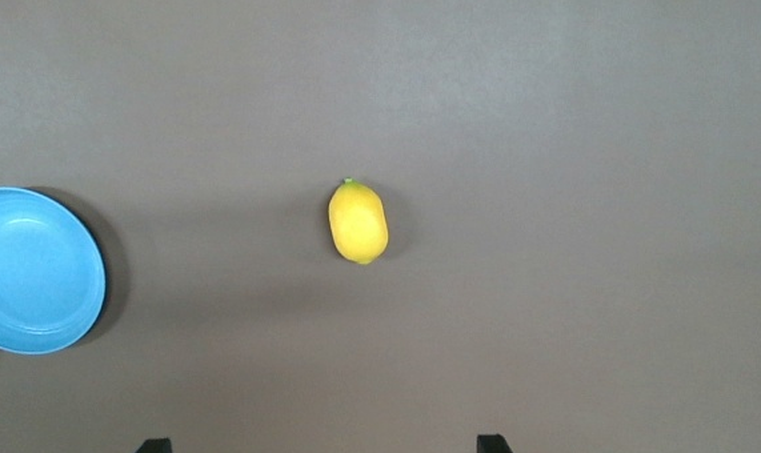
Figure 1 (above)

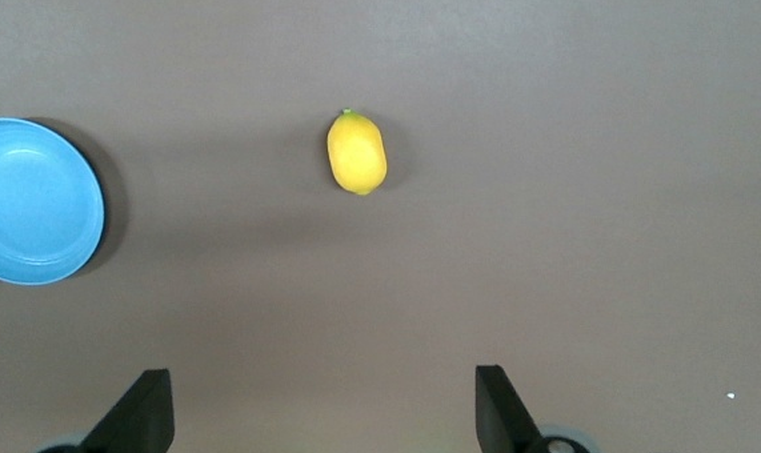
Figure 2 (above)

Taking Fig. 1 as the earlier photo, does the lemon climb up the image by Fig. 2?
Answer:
yes
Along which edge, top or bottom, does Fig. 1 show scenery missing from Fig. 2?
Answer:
top
